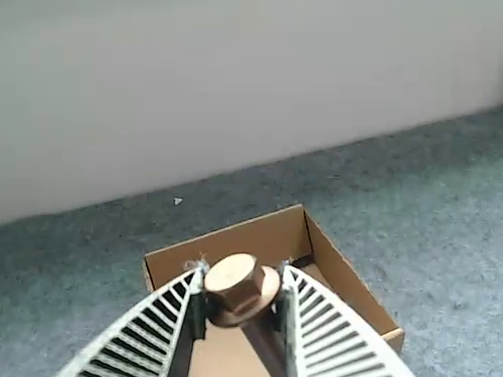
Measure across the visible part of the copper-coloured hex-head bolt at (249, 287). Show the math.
True span ~ 2.0 cm
Endpoints: (206, 295), (279, 282)
Apparent span = sqrt((279 - 206)**2 + (295 - 282)**2) = 74 px
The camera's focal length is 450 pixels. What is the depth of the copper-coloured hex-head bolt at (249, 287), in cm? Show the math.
Depth = focal length * true span / apparent span = 450 * 2.0 / 74 = 12.2 cm
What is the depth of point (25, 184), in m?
0.490
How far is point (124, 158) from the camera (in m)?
0.503
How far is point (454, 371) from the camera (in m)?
0.337
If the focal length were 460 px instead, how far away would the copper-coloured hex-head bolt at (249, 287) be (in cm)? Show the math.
Depth = focal length * true span / apparent span = 460 * 2.0 / 74 = 12.4 cm
